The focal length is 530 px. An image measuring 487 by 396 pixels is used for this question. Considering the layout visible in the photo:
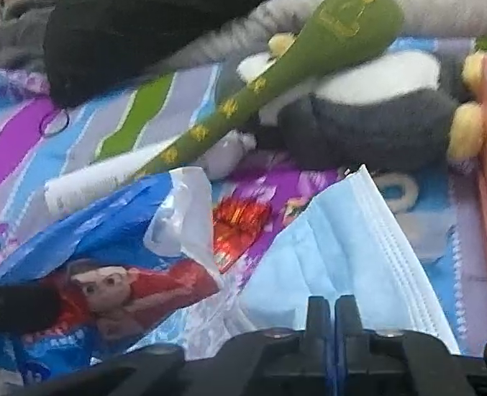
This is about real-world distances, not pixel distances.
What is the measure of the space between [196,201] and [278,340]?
0.478 feet

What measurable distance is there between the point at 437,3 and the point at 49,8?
83.7 centimetres

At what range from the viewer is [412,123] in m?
0.466

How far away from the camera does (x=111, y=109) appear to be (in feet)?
2.391

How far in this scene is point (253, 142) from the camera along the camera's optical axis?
0.584 meters

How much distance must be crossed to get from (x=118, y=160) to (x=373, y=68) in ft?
0.928

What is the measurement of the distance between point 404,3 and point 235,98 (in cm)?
35.3

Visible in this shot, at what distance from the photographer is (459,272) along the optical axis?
0.419m

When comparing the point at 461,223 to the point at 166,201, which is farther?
the point at 461,223

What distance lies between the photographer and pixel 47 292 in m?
0.204

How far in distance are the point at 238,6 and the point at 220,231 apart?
1.337 ft

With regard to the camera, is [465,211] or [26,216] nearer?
[465,211]

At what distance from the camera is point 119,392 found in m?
0.076

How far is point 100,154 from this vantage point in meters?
0.653

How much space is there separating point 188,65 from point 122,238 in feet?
2.015

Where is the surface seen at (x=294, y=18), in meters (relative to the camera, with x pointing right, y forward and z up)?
(0.068, 0.739, 0.258)

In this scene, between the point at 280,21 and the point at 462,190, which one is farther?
the point at 280,21

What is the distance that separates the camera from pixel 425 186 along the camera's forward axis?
51.1 centimetres

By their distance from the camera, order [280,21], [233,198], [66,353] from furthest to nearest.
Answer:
[280,21]
[233,198]
[66,353]

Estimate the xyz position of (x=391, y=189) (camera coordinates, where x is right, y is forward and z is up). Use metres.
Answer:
(0.146, 0.514, 0.008)

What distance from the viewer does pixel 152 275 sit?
0.218 metres

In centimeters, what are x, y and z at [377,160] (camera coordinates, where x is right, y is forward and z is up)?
(12.8, 50.0, 3.6)

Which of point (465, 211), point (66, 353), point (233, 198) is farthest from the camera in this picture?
point (233, 198)
